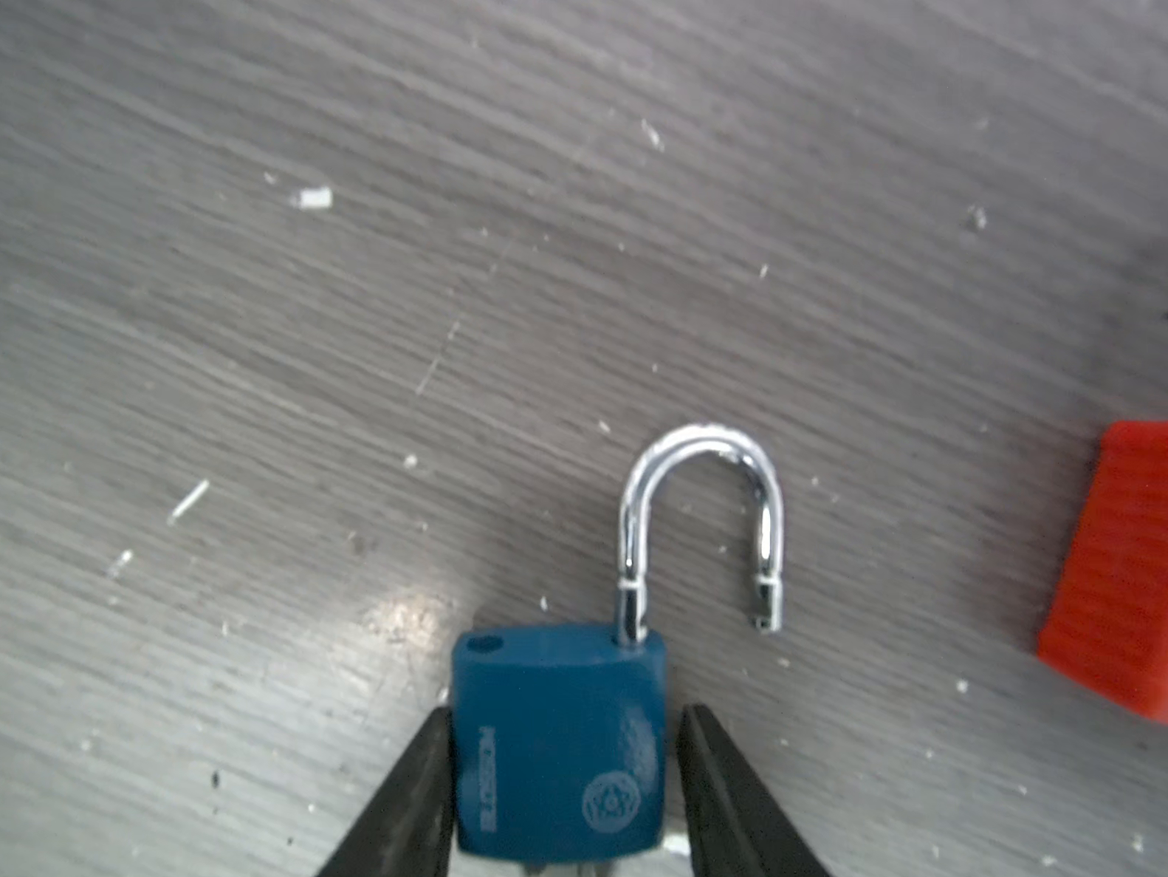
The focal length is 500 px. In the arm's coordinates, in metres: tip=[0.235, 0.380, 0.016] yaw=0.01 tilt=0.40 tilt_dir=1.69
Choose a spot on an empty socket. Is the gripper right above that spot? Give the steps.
Empty socket: pixel (484, 644)
Spot straight below the gripper: (567, 732)
Error right in the picture ≈ -0.016 m
Error up in the picture ≈ 0.017 m
Picture right, in the arm's axes = (cos(yaw), sin(yaw)) = (cos(0.01), sin(0.01)) = (1.000, 0.010)
Picture up, in the arm's axes = (-sin(yaw), cos(yaw)) = (-0.010, 1.000)
Move = error right · picture right + error up · picture up = -0.016 · (1.000, 0.010) + 0.017 · (-0.010, 1.000) = (-0.016, 0.017) m
Goal = tip + move = (0.235, 0.380) + (-0.016, 0.017) = (0.219, 0.397) m
Distance to move = √((-0.016)² + 0.017²) = 0.023 m
Lined up (within 0.02 m)? 0.023 ≥ 0.02, so no
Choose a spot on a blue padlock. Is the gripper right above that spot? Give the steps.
Blue padlock: pixel (558, 740)
Spot straight below the gripper: (567, 732)
Error right in the picture ≈ -0.001 m
Error up in the picture ≈ 0.006 m
Picture right, in the arm's axes = (cos(yaw), sin(yaw)) = (cos(0.01), sin(0.01)) = (1.000, 0.010)
Picture up, in the arm's axes = (-sin(yaw), cos(yaw)) = (-0.010, 1.000)
Move = error right · picture right + error up · picture up = -0.001 · (1.000, 0.010) + 0.006 · (-0.010, 1.000) = (-0.001, 0.006) m
Goal = tip + move = (0.235, 0.380) + (-0.001, 0.006) = (0.234, 0.386) m
Distance to move = √((-0.001)² + 0.006²) = 0.006 m
Lined up (within 0.02 m)? 0.006 < 0.02, so yes
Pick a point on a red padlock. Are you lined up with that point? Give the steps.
Red padlock: pixel (1160, 585)
Spot straight below the gripper: (567, 732)
Error right in the picture ≈ 0.095 m
Error up in the picture ≈ 0.030 m
Picture right, in the arm's axes = (cos(yaw), sin(yaw)) = (cos(0.01), sin(0.01)) = (1.000, 0.010)
Picture up, in the arm's axes = (-sin(yaw), cos(yaw)) = (-0.010, 1.000)
Move = error right · picture right + error up · picture up = 0.095 · (1.000, 0.010) + 0.030 · (-0.010, 1.000) = (0.095, 0.031) m
Goal = tip + move = (0.235, 0.380) + (0.095, 0.031) = (0.330, 0.411) m
Distance to move = √(0.095² + 0.031²) = 0.100 m
Lined up (within 0.02 m)? 0.100 ≥ 0.02, so no
